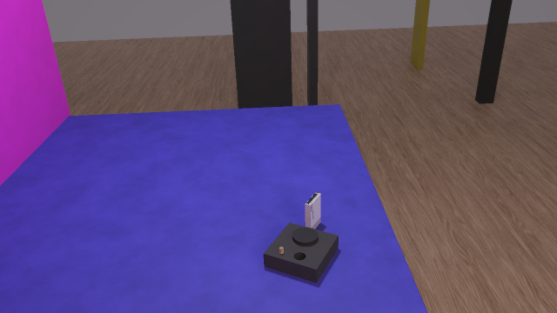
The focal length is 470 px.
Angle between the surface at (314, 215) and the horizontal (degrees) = 90°
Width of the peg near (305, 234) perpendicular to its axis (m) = 0.040 m
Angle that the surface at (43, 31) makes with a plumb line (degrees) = 0°
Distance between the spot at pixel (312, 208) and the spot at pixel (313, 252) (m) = 0.086 m
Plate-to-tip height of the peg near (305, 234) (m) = 0.007 m
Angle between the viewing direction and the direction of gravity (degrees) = 63°
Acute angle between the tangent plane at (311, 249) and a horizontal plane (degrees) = 2°
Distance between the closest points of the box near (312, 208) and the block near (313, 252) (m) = 0.014 m
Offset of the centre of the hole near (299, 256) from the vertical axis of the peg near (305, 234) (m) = 0.044 m
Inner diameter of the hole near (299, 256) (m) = 0.018 m
